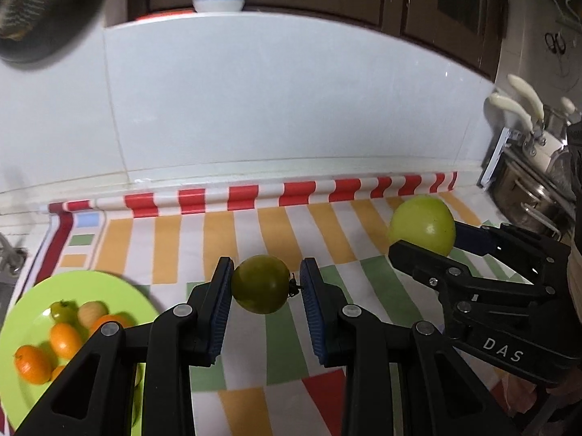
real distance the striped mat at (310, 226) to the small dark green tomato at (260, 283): 22.6 cm
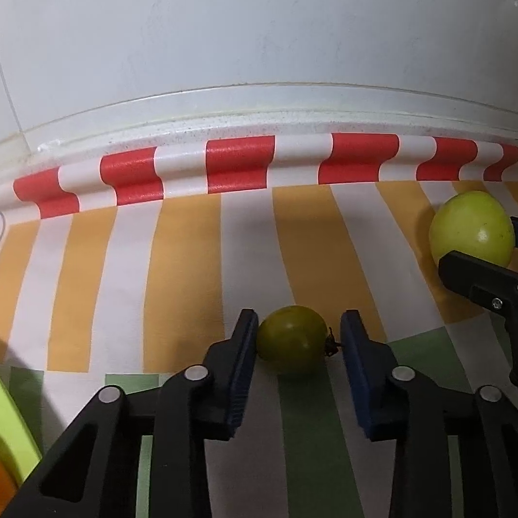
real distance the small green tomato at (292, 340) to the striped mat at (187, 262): 7.4 cm
